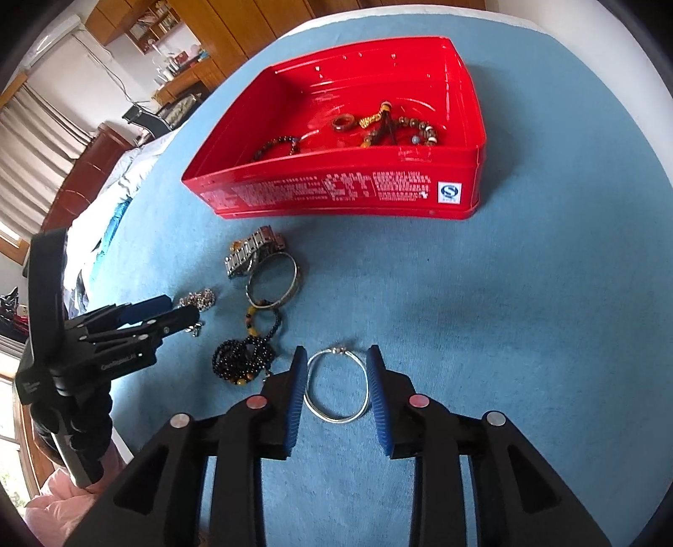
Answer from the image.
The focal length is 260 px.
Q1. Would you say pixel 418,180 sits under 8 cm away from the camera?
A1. no

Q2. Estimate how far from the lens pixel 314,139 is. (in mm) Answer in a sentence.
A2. From where the picture was taken, pixel 314,139 is about 246 mm away.

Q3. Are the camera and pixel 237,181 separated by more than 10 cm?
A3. yes

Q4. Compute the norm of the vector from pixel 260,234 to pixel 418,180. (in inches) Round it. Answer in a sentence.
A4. Measured point to point, pixel 260,234 and pixel 418,180 are 5 in apart.

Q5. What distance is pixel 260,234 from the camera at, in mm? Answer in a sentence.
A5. The range from the camera to pixel 260,234 is 189 mm.

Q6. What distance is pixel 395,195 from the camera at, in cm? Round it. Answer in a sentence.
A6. From the viewpoint of this photo, pixel 395,195 is 16 cm away.

